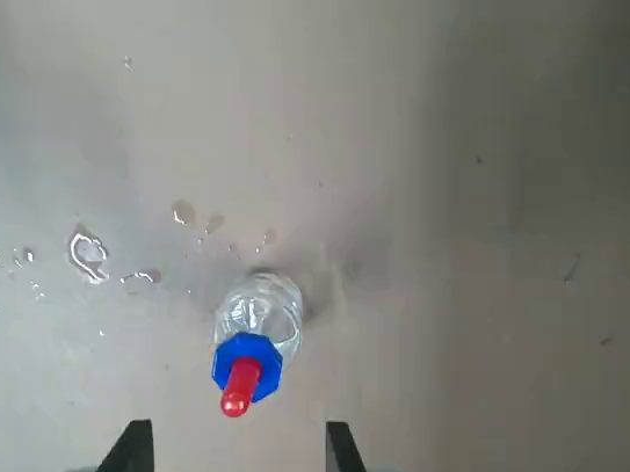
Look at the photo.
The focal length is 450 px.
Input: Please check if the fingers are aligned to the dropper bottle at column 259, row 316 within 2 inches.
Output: yes
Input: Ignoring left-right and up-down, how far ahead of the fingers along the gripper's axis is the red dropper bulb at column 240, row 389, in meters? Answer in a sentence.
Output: Counting only the direction the gripper points, the red dropper bulb at column 240, row 389 is ahead of the jaw tips by 0.05 meters.
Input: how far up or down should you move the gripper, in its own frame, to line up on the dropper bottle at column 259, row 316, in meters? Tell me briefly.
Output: You'd move 0.02 meters up.
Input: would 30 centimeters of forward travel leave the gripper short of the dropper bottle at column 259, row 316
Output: no
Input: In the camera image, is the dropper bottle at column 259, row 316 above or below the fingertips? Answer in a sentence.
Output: In the camera image, the dropper bottle at column 259, row 316 is above the fingertips.
